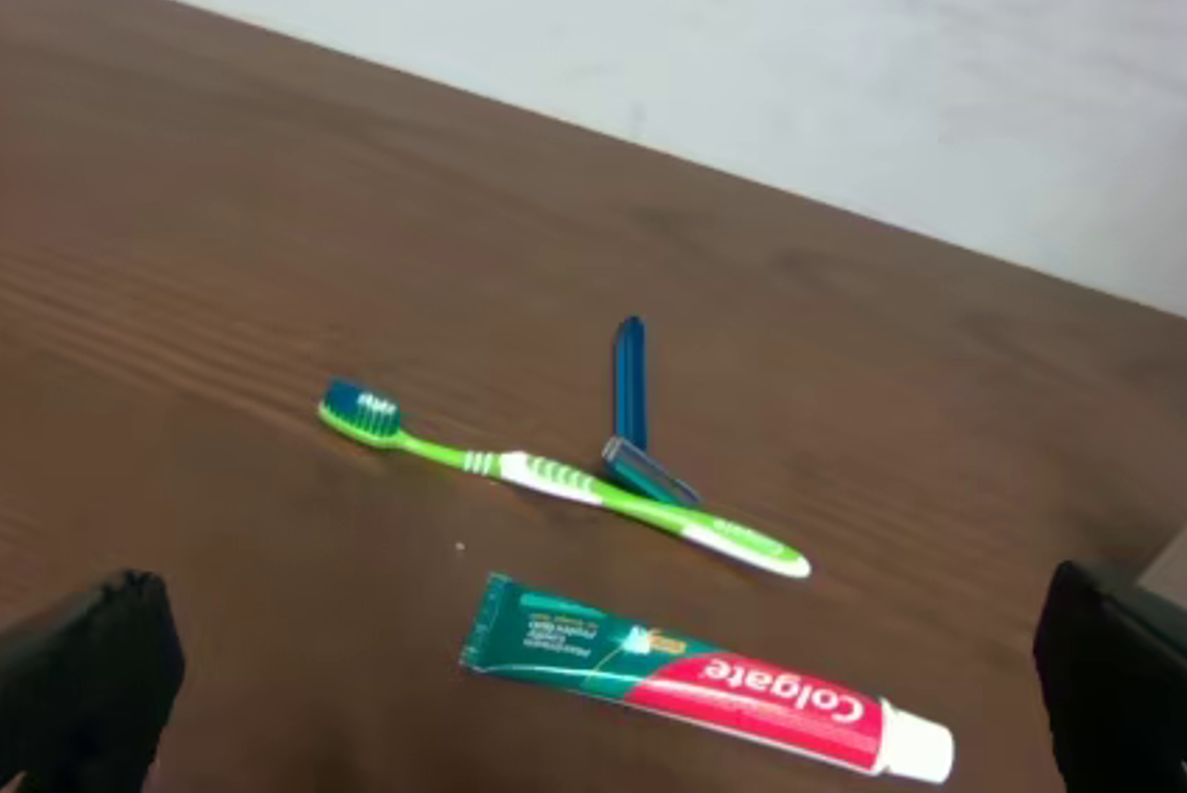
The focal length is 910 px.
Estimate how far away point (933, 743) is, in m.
0.263
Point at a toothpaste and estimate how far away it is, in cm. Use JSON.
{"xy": [544, 640], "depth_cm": 26.8}
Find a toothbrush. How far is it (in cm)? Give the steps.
Pixel: (359, 413)
Opposite edges: (324, 401), (803, 576)
Size in pixels = sqrt((803 - 324)^2 + (576 - 401)^2) = 510 px
Real size: about 18.3 cm
Distance = focal length * real size / size in pixels = 910 * 18.3 / 510 = 32.7 cm
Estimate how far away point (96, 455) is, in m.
0.296
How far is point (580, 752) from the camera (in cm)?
25.3
